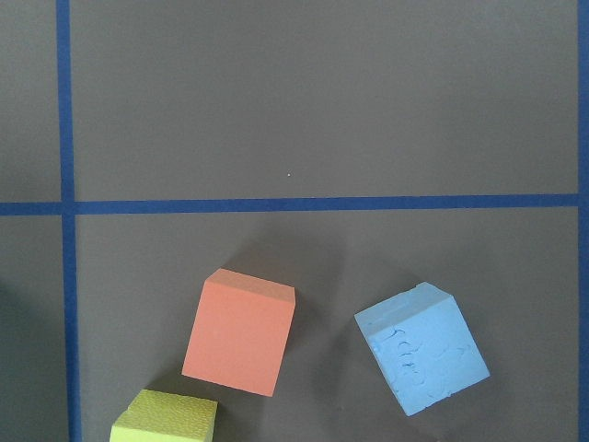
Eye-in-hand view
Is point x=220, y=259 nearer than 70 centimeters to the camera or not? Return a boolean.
True
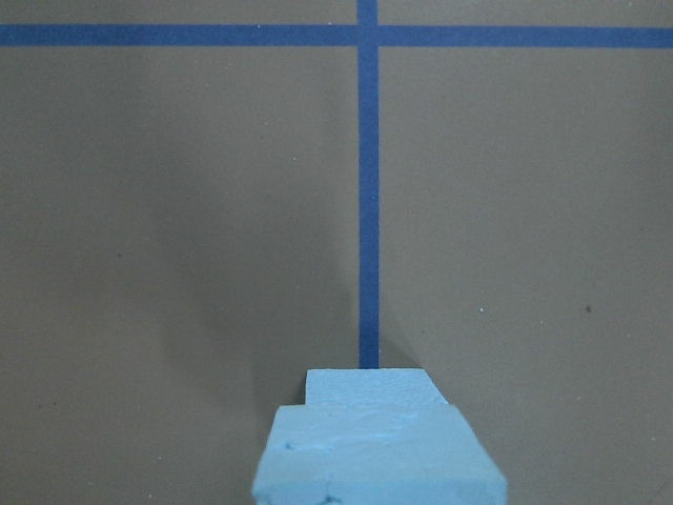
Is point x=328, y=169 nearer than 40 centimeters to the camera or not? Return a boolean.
True
